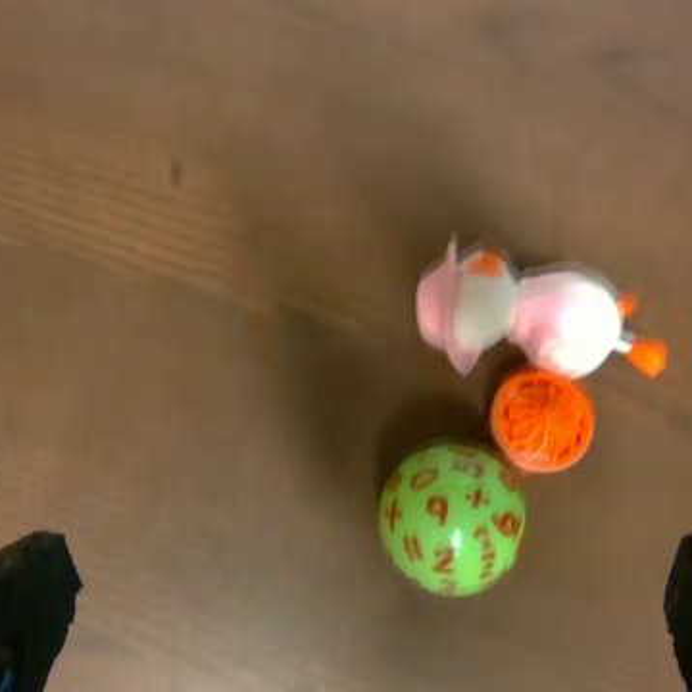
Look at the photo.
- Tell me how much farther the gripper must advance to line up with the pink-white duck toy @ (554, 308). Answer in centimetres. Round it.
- 22 centimetres
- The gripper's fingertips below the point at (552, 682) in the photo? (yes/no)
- no
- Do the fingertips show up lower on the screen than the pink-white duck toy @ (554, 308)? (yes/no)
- yes
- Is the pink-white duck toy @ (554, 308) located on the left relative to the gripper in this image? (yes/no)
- no
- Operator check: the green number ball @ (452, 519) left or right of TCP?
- right
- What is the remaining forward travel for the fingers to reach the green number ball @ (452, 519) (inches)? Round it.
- 5 inches
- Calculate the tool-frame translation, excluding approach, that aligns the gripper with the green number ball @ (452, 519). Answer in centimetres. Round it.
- right: 4 centimetres, then down: 10 centimetres
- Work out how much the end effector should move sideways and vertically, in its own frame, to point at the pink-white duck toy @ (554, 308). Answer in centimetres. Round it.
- right: 10 centimetres, then down: 5 centimetres
